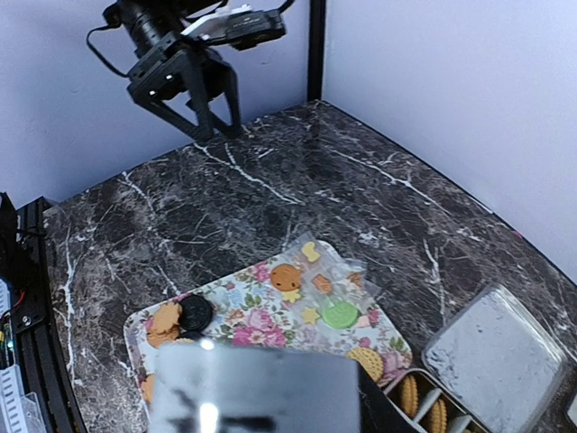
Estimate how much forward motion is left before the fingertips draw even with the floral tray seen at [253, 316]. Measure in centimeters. 21.3
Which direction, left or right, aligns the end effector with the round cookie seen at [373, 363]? right
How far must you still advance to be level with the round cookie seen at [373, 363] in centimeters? 14.6
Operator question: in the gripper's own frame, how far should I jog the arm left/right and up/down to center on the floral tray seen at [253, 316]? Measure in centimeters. left: 3.3, then down: 17.7
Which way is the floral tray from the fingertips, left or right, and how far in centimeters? left: 3.3
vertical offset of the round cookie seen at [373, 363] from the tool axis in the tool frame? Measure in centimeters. down: 19.2
